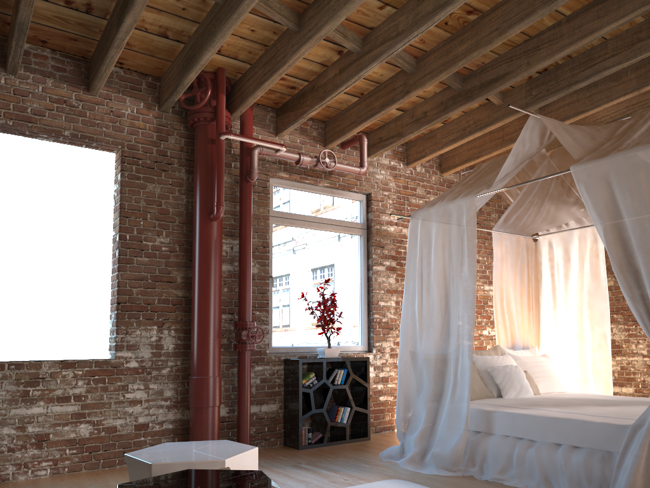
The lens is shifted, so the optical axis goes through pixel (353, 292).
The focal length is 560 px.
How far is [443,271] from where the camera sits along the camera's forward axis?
453cm

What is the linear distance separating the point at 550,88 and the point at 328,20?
7.72 feet

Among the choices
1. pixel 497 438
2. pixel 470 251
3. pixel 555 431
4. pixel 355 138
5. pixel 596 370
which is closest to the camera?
pixel 555 431

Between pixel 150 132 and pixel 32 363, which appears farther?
pixel 150 132

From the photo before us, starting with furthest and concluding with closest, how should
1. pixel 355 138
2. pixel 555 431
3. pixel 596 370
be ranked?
pixel 355 138
pixel 596 370
pixel 555 431

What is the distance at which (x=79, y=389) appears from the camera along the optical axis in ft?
14.6

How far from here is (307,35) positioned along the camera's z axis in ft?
13.4

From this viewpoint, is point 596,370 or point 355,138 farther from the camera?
point 355,138

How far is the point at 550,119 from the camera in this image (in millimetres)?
4106

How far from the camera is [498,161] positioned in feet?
16.7

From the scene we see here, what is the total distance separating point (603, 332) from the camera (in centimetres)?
536

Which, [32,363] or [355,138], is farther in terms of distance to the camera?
[355,138]

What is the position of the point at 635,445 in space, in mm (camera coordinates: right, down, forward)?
(1602, 865, 3164)

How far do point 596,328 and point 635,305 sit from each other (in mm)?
2195

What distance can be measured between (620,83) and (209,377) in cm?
458

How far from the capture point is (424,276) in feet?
15.3

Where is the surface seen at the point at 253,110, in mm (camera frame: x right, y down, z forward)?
(-995, -1803, 5565)

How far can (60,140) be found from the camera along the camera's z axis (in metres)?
4.65

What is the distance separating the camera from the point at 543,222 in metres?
5.62

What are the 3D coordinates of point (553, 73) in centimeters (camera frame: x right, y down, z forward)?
(182, -200, 512)

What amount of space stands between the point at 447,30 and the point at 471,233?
1.66 m

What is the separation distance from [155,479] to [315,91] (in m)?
3.95

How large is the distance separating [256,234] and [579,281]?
10.5ft
